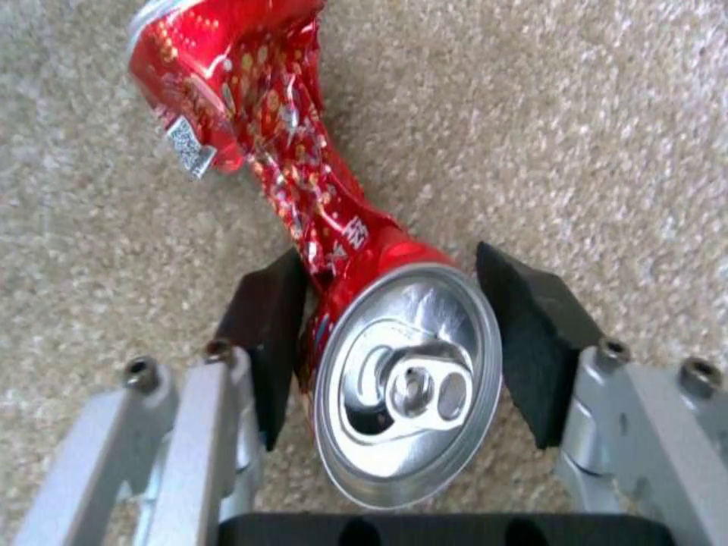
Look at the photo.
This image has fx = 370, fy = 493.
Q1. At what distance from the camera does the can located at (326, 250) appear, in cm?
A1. ~10.7 cm

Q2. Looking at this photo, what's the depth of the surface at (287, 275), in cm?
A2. ~10.6 cm

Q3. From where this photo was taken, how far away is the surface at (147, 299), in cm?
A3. ~12.7 cm

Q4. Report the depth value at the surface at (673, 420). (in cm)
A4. ~6.4 cm

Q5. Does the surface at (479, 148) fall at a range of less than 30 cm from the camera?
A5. yep

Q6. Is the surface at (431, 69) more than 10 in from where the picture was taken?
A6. nope

